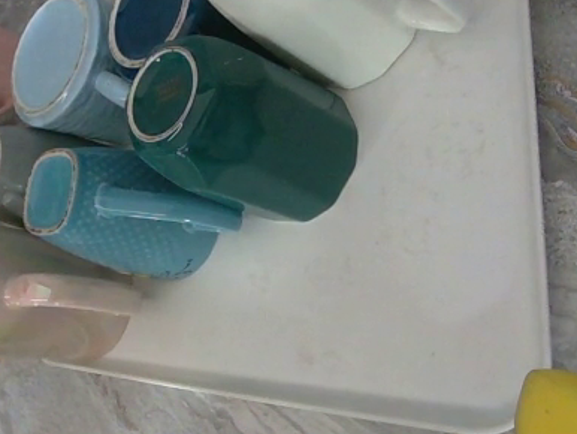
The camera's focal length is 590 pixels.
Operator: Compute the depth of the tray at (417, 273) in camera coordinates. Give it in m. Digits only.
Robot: 0.300
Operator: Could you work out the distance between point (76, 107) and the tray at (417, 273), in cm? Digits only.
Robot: 23.5
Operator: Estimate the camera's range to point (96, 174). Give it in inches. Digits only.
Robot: 12.3
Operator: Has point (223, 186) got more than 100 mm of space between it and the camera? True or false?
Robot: True
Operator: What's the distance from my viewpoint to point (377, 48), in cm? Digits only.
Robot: 31.0
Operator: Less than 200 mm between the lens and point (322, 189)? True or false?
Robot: False
